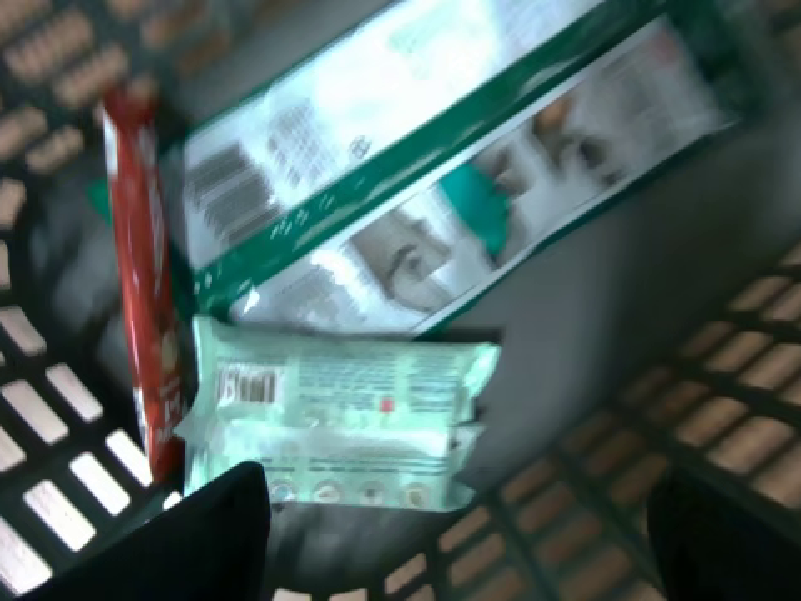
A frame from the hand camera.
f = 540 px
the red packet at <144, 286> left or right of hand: Left.
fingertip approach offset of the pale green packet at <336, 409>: 128 mm.
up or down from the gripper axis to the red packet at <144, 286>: Down.
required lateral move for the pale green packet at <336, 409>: Left.
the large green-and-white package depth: 260 mm.
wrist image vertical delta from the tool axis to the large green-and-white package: 15 mm up.
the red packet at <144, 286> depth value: 228 mm.
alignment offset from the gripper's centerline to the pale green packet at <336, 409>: 54 mm left and 80 mm down.
